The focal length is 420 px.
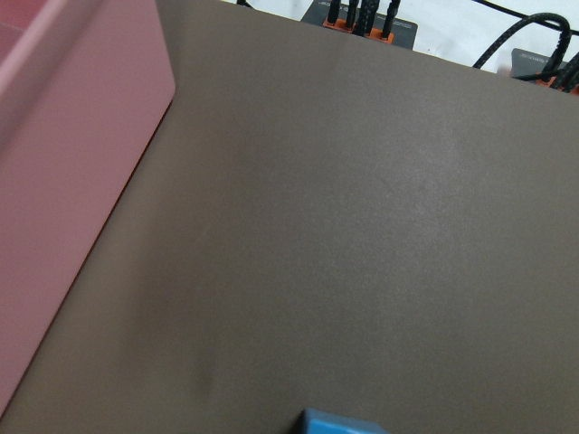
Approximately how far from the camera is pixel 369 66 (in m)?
0.240

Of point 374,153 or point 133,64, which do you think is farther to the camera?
point 374,153

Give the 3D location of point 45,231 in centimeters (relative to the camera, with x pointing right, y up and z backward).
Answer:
(-9.1, -0.6, -15.5)

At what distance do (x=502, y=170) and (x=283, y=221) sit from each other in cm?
11.9

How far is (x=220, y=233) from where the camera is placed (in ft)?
0.674

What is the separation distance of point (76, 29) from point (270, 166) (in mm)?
110

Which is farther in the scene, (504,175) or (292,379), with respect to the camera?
(504,175)

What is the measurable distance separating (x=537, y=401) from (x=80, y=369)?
202 millimetres

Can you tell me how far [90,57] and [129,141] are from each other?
56 mm

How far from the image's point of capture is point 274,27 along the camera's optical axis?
248 millimetres

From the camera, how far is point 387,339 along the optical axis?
191 millimetres

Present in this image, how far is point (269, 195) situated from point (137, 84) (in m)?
0.079

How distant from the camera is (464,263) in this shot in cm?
20.4

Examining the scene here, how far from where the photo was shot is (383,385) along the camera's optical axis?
185 millimetres

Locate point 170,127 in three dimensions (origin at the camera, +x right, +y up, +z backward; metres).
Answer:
(-0.064, 0.047, -0.224)

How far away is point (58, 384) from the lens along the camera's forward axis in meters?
0.181

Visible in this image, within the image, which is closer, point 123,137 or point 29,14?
point 123,137

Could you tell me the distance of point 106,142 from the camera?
173mm

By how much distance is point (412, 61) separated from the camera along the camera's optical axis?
24.2 cm

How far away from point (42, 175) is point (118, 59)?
0.052 m

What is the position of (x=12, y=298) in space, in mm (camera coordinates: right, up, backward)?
(-100, -30, -150)
